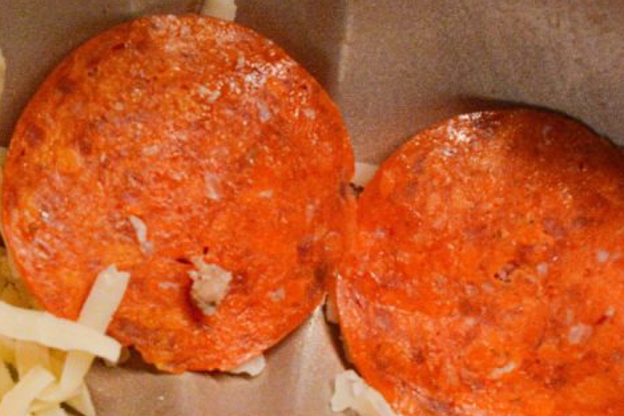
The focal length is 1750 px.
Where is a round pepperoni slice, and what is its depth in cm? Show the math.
Location: (181, 189)
Endpoints: (51, 75), (317, 303)
Apparent size = √((317 - 51)² + (303 - 75)²) = 350 px
Actual size ≈ 4.5 cm
Distance from the camera = focal length × actual size / apparent size = 1750 × 4.5 / 350 = 22.5 cm
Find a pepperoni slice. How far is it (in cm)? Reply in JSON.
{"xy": [515, 285], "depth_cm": 22.6}
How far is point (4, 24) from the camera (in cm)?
22.1
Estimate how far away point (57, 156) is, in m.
0.22
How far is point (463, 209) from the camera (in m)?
0.23
